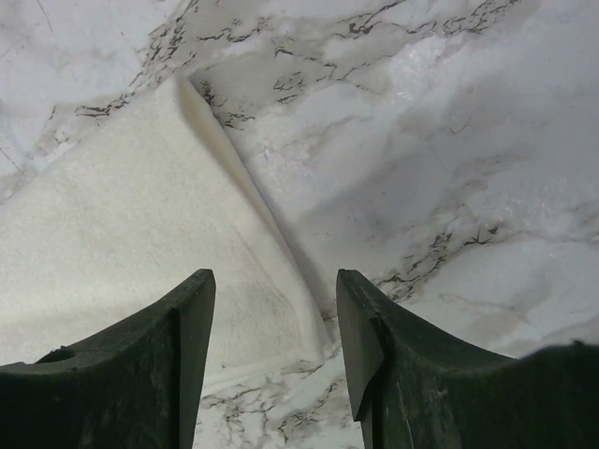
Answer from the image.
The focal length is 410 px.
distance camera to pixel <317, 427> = 22.0 cm
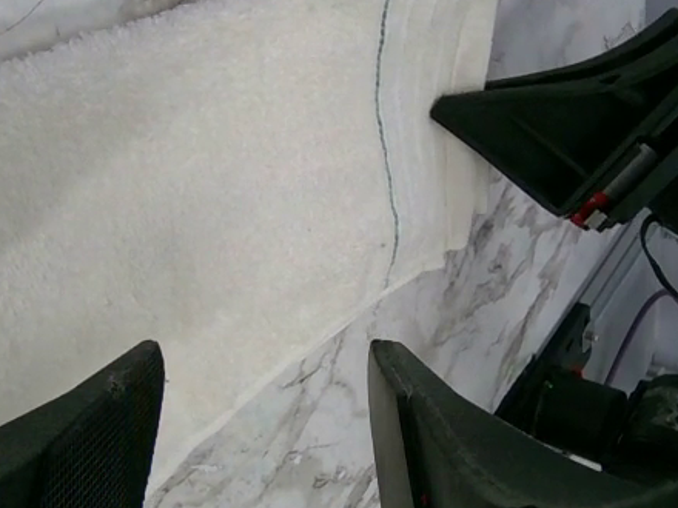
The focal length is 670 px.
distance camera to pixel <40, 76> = 18.1 cm
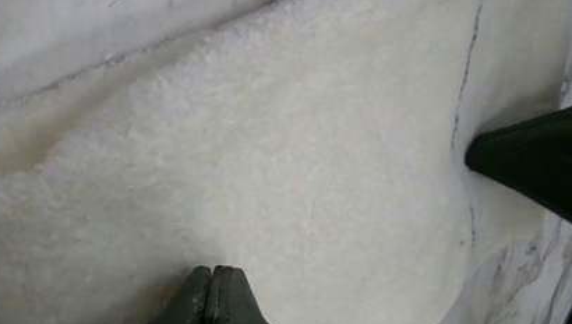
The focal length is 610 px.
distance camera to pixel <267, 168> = 16.5 cm
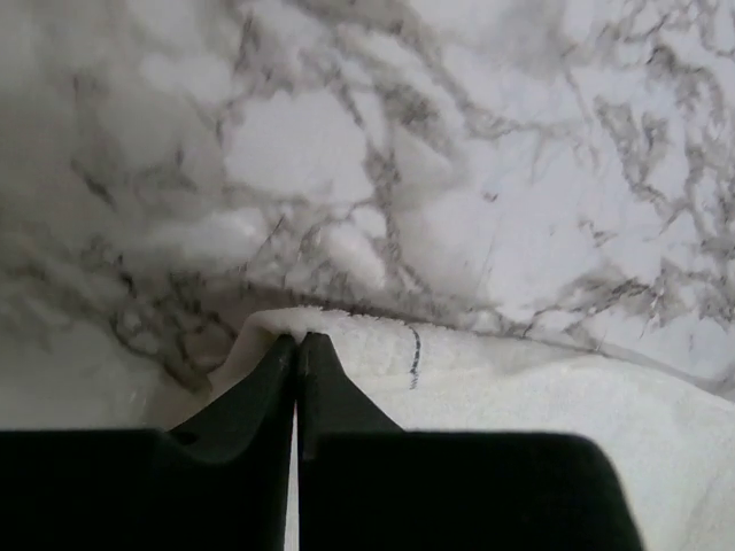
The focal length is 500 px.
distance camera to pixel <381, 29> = 18.2 cm
